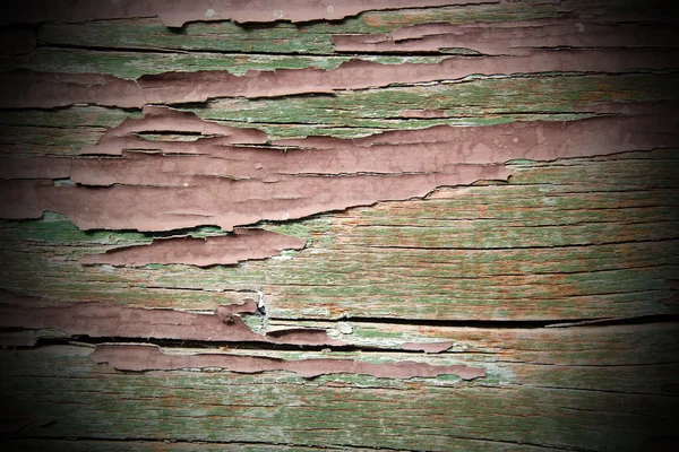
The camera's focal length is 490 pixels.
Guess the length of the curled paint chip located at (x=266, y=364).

4.3 in.

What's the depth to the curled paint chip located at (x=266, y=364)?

5.3 in.

